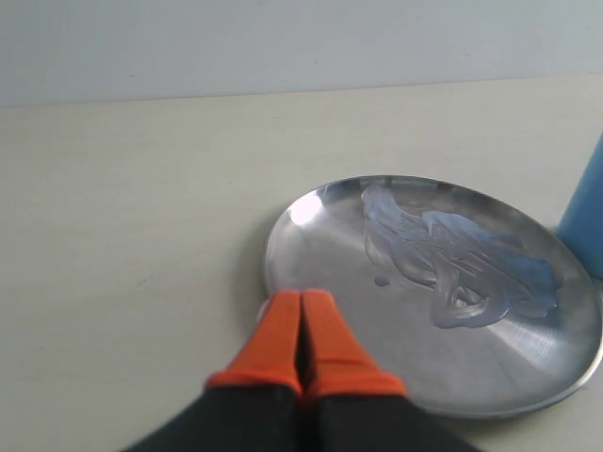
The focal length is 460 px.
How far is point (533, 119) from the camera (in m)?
0.640
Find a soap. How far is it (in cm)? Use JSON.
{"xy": [452, 259], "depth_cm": 39.2}
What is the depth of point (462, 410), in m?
0.276
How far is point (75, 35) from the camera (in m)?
0.570
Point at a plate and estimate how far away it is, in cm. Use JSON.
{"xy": [509, 368], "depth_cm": 30.6}
